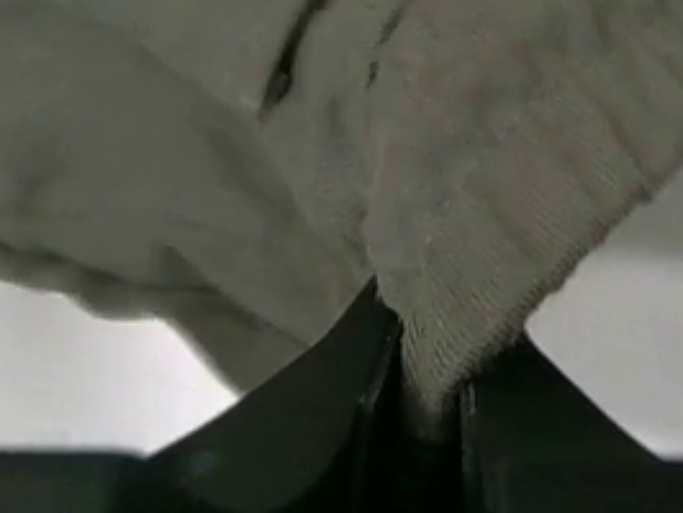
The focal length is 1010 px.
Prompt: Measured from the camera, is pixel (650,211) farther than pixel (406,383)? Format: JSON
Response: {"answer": true}

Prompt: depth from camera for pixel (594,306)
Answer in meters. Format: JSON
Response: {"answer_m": 0.381}

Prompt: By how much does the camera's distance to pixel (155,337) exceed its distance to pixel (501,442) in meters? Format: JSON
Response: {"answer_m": 0.465}

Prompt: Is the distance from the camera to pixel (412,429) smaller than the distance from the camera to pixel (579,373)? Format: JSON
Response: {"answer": true}

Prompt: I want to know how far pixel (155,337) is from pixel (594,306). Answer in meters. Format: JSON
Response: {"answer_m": 0.254}

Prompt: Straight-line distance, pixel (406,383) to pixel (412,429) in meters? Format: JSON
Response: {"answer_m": 0.005}

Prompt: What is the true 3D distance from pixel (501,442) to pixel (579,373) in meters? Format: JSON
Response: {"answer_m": 0.324}

